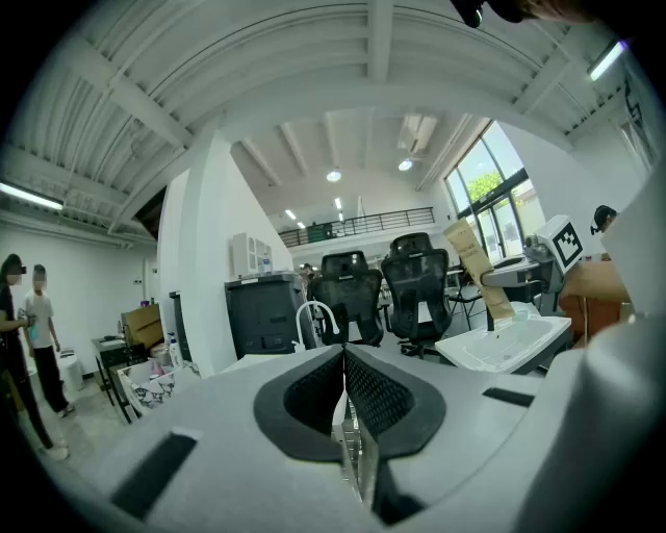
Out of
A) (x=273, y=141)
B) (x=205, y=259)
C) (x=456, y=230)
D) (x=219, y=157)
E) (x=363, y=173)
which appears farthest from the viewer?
(x=363, y=173)

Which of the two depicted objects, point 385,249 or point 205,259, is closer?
point 205,259

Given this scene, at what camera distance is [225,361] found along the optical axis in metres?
0.84

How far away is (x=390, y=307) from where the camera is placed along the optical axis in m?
1.54

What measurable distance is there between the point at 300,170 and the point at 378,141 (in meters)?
3.36

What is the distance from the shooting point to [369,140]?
14.780 feet

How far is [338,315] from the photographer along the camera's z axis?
1196 millimetres

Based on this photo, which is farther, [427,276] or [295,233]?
[295,233]

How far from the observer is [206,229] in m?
0.89

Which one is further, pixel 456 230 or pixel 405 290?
pixel 405 290

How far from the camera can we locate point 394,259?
1.12 meters

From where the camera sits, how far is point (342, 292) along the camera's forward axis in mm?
1126

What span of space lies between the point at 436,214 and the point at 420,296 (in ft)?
20.55

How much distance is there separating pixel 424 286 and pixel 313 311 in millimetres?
1013

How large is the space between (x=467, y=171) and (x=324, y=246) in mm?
5810

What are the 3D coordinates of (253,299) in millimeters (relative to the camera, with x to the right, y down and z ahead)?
(-602, 238, 1054)

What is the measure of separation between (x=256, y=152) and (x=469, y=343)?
6.95 m

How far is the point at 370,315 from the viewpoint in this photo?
1187 mm

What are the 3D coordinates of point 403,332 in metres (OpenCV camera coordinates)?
(0.515, 0.510, 1.109)

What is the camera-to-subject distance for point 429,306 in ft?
3.48

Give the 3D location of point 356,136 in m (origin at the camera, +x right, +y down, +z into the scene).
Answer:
(0.706, -4.587, 4.606)

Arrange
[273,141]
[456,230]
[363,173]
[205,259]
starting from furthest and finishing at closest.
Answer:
[363,173] → [273,141] → [205,259] → [456,230]

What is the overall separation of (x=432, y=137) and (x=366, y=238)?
4439 millimetres
